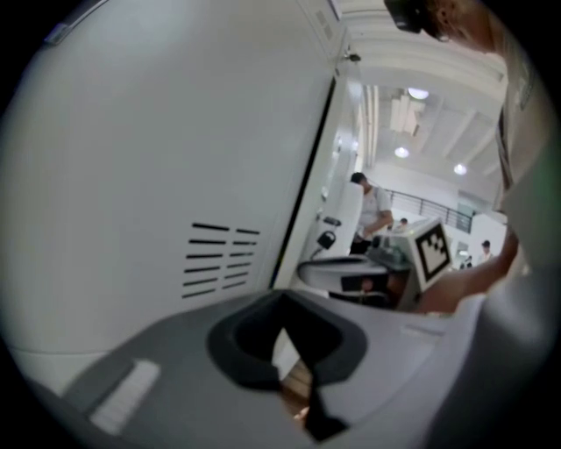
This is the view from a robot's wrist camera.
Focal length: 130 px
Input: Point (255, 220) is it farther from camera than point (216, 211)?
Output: Yes.
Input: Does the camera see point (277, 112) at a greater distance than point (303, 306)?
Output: Yes.
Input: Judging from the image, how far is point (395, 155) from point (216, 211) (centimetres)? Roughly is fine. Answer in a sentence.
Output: The direct distance between point (395, 155) and point (216, 211) works out to 679 cm.
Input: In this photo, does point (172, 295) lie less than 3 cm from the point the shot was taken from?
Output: No.
